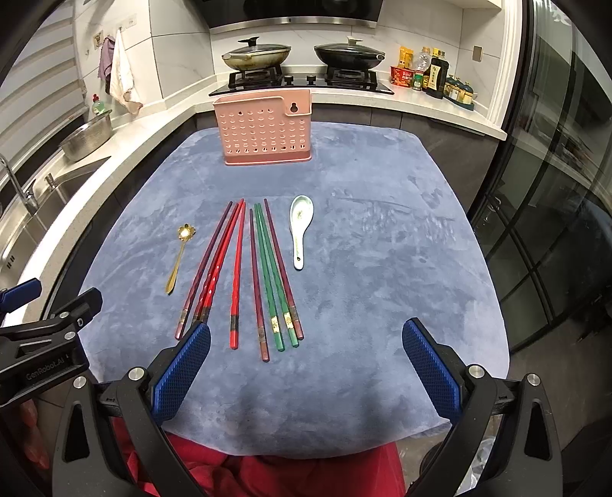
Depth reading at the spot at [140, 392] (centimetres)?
5.7 cm
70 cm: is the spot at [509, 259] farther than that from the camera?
yes
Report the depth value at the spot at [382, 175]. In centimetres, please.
43.4 cm
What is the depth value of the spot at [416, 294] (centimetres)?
27.5 cm
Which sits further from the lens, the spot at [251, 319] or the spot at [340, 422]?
the spot at [251, 319]
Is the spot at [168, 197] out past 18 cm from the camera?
yes
